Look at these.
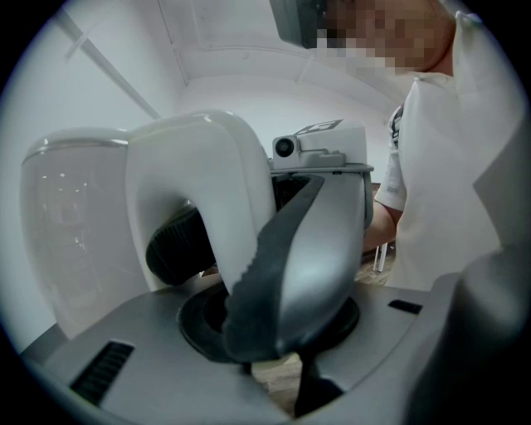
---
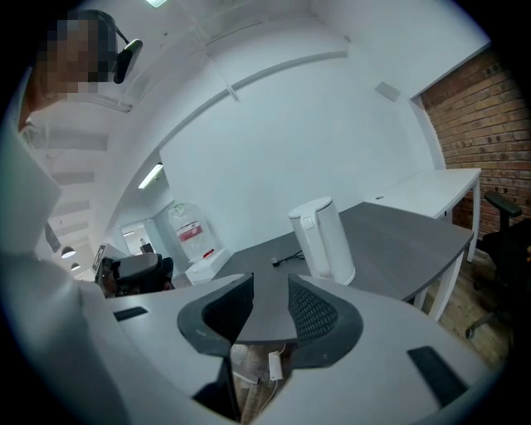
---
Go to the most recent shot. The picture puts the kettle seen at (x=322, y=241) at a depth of 0.23m.
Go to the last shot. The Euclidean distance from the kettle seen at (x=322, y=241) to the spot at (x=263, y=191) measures 0.76m.
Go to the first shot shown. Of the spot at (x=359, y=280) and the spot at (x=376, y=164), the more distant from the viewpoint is the spot at (x=376, y=164).
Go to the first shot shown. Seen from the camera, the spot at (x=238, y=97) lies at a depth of 1.30m.
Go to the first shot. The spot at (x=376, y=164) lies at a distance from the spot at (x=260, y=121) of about 1.98m.
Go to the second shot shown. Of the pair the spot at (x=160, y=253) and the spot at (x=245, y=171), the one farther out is the spot at (x=160, y=253).
